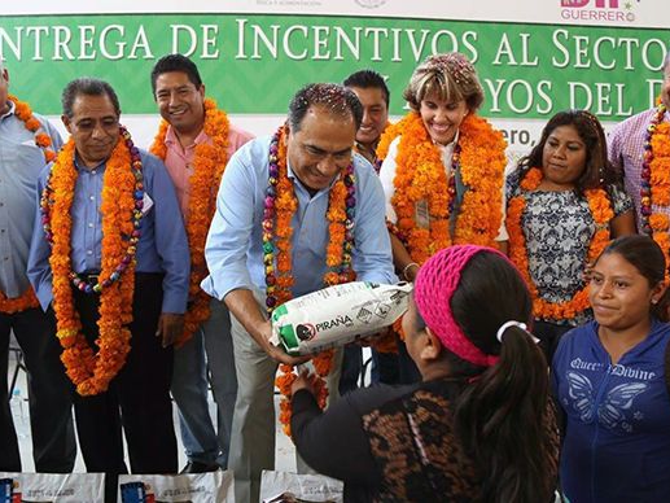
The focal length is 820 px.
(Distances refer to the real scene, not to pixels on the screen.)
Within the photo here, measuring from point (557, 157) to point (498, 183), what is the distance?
282mm

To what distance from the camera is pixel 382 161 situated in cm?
334

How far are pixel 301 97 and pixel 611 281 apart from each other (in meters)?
1.06

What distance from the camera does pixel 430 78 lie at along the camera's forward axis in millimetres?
3023

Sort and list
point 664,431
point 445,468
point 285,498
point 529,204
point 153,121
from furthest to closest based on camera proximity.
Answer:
point 153,121
point 529,204
point 285,498
point 664,431
point 445,468

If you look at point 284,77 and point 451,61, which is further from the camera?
point 284,77

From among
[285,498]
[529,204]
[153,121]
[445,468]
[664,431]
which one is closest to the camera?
[445,468]

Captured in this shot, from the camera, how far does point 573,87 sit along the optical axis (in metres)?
5.51

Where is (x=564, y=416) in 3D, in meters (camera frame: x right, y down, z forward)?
(0.70, 0.51, 2.53)

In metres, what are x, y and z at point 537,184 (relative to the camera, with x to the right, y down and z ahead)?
(0.81, -0.27, 3.32)

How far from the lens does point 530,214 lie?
3.25 meters

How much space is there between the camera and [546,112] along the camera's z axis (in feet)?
18.1

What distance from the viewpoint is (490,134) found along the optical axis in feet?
10.6

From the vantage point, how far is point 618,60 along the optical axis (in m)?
5.50

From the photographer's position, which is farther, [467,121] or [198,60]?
[198,60]

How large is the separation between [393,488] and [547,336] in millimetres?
1808

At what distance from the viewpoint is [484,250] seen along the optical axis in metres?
1.56

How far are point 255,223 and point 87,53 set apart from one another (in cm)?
317

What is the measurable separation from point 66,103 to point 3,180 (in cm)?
45

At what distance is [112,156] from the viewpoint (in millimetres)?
3054

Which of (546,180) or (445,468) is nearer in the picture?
(445,468)

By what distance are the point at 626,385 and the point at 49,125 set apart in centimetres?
249

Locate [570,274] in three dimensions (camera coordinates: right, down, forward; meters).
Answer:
(0.92, 0.09, 3.21)
